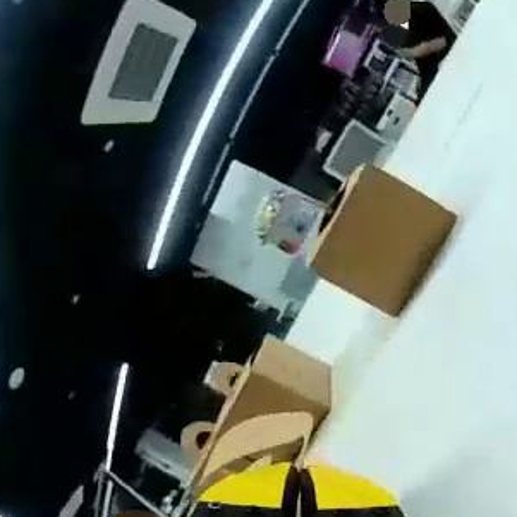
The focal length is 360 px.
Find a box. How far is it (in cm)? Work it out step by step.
Pixel: (383, 234)
Edges: (348, 290), (409, 185)
Apparent size = √((409 − 348)² + (290 − 185)²) = 121 px
Actual size ≈ 9.2 cm
Distance from the camera = focal length × actual size ÷ apparent size = 360 × 9.2 ÷ 121 = 27.4 cm
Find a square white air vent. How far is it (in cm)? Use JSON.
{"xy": [150, 35], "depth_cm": 183.0}
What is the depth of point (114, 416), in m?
5.057
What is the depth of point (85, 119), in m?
1.840
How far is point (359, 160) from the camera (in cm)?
246.8
